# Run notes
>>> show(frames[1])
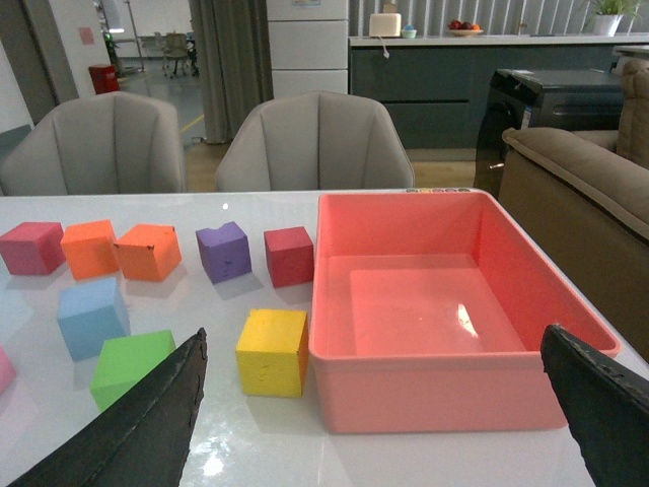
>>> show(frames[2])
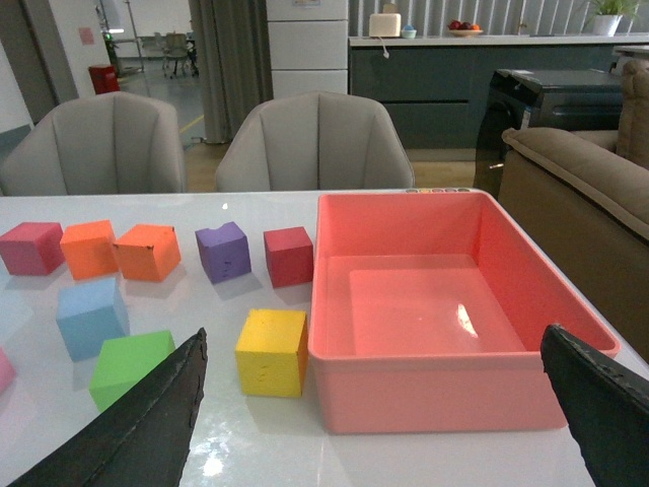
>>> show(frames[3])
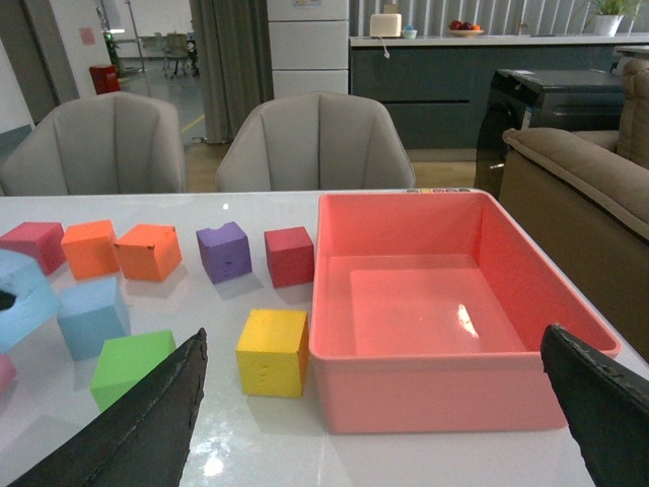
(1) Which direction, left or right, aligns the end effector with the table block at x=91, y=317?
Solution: left
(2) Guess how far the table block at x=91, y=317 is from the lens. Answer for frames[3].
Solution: 17.1 in
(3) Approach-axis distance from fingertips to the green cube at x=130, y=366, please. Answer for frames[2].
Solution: 7.1 in
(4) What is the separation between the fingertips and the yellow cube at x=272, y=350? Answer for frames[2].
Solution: 11.3 in
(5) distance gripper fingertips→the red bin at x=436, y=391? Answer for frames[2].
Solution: 10.2 in
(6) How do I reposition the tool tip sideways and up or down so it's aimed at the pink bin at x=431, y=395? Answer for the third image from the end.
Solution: right by 3.1 in, down by 7.9 in
